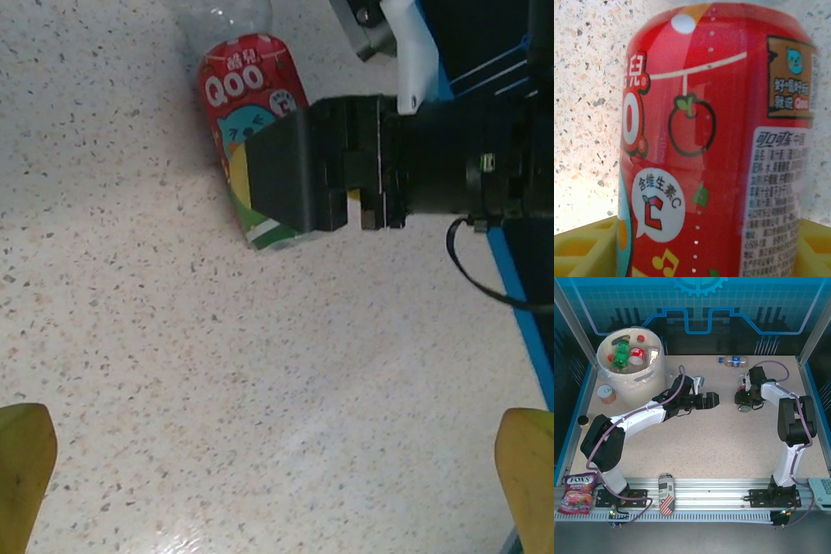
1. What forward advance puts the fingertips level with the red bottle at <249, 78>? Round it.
Around 0.22 m forward.
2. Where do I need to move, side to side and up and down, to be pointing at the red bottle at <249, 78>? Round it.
About 0.02 m to the left and 0.04 m up.
